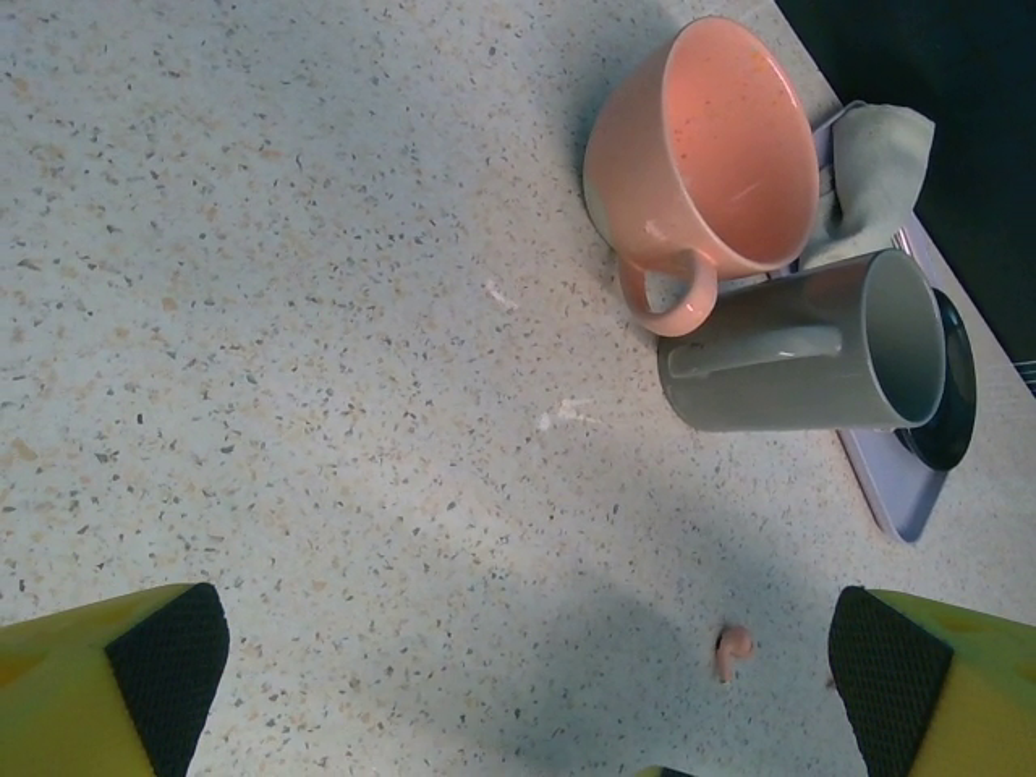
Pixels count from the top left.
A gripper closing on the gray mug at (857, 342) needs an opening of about 73 mm.
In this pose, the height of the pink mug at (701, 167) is 78 mm.
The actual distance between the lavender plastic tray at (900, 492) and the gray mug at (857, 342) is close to 305 mm.
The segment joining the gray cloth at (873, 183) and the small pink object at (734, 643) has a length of 325 mm.
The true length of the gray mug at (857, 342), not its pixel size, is 134 mm.
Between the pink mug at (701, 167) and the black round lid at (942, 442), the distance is 353 mm.
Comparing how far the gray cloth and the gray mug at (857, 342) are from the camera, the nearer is the gray mug.
